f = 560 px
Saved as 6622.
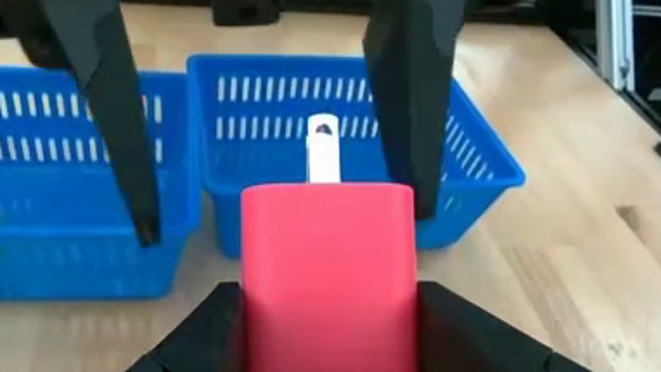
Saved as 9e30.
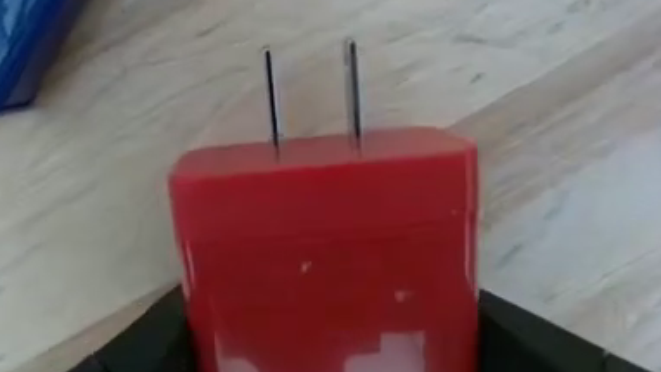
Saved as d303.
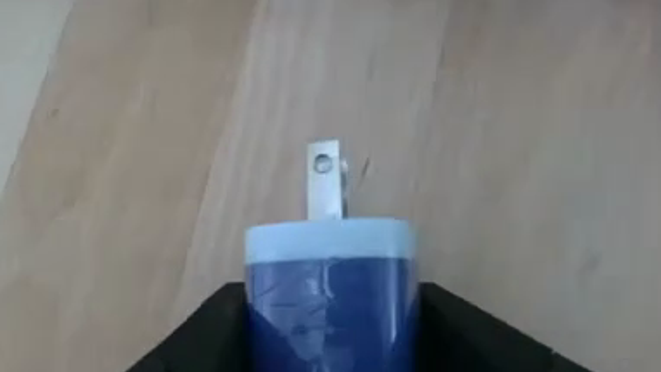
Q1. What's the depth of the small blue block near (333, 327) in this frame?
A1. I'd estimate 8.7 centimetres.

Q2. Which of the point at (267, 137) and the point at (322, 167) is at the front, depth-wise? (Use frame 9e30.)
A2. That would be the point at (322, 167).

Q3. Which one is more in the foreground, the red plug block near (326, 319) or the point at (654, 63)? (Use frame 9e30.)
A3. The red plug block near (326, 319), by the look of it.

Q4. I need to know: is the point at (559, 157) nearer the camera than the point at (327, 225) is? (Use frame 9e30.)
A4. No

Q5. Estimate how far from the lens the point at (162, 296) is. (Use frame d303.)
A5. Depth: 11.7 centimetres.

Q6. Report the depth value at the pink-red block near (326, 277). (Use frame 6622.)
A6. Depth: 9.8 centimetres.

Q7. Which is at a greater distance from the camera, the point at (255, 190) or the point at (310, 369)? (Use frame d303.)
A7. the point at (255, 190)

